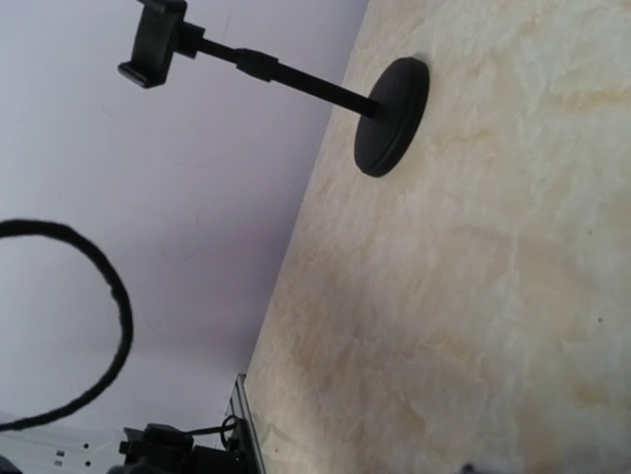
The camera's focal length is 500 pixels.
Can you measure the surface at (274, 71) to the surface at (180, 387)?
52.9 centimeters
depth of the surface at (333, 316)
45.4 centimeters
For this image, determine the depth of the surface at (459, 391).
24.8 centimeters
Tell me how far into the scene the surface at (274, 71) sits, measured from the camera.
41.2 centimeters
